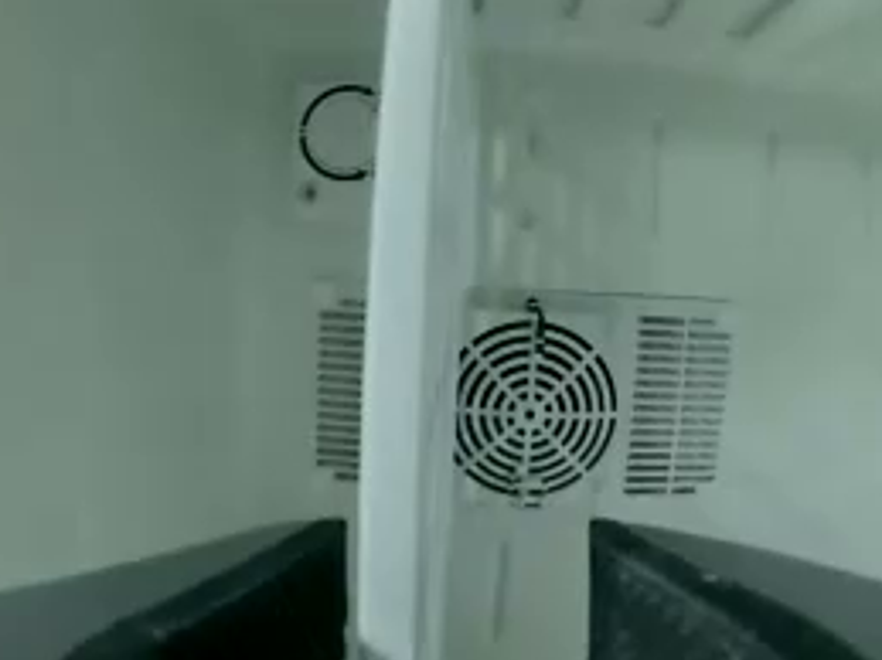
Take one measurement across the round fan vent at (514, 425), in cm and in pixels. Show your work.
Actual span ≈ 8.6 cm
Edge pixels: (476, 480), (581, 334)
Span in the image = sqrt((581 - 476)^2 + (480 - 334)^2) = 180 px
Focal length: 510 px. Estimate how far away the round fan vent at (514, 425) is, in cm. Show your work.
Depth = focal length * actual span / span in the image = 510 * 8.6 / 180 = 24.4 cm
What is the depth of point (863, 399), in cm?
22.9
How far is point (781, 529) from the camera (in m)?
0.23
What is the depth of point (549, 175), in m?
0.23
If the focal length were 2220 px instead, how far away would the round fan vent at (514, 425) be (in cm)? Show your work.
Depth = focal length * actual span / span in the image = 2220 * 8.6 / 180 = 106.1 cm
